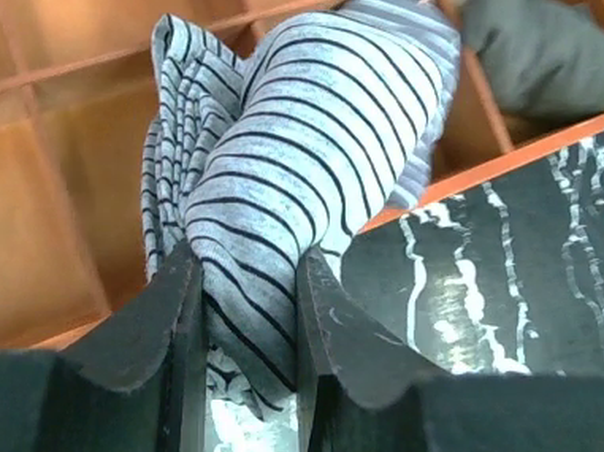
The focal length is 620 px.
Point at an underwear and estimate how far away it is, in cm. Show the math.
Location: (311, 132)
Edges: (277, 409), (309, 13)
Size in pixels = √((309 - 277)² + (409 - 13)²) = 397 px
True size ≈ 9.8 cm
Distance = focal length · true size / size in pixels = 620 · 9.8 / 397 = 15.3 cm
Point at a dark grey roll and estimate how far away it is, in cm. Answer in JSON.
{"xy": [549, 45], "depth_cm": 25.8}
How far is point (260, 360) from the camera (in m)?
0.125
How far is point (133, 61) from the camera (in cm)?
22.3
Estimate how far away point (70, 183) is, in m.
0.241
